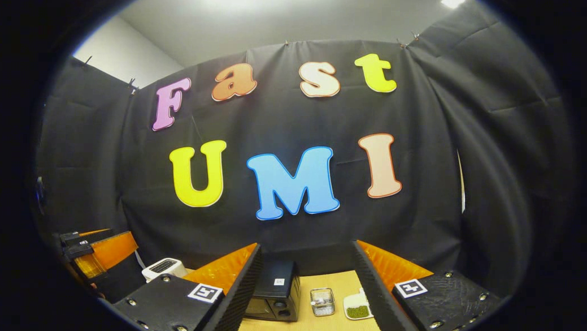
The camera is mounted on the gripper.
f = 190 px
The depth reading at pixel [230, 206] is 72.2 centimetres.
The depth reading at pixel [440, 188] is 61.6 centimetres.
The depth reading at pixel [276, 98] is 76.4 centimetres.
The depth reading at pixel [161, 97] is 77.5 centimetres.
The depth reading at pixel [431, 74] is 64.0 centimetres.
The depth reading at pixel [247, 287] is 8.7 centimetres.
